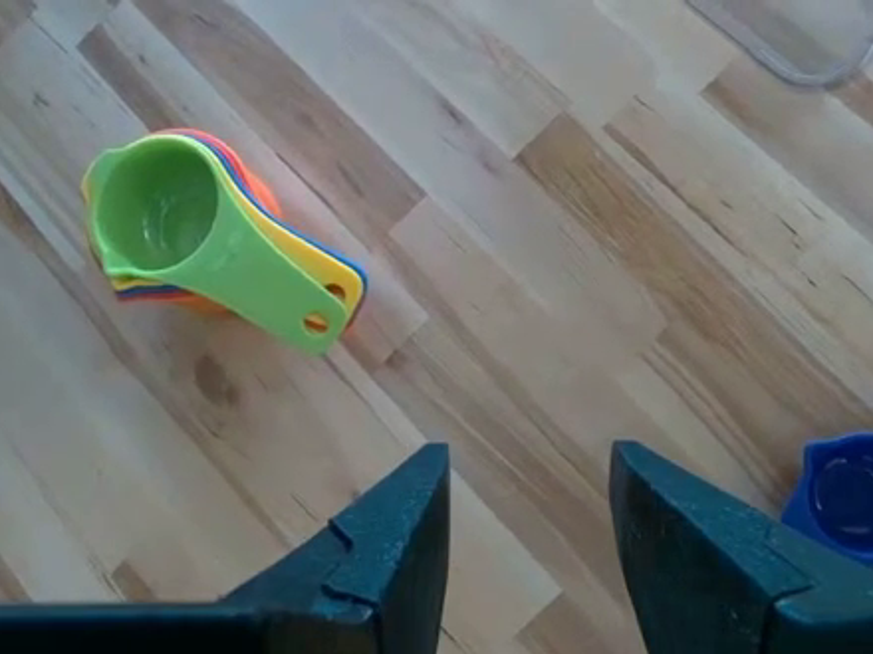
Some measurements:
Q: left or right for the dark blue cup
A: Should be right.
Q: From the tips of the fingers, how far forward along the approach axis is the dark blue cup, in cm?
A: The dark blue cup is 15.2 cm ahead.
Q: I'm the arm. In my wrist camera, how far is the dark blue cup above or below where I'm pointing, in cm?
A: Offset is 10.1 cm down.
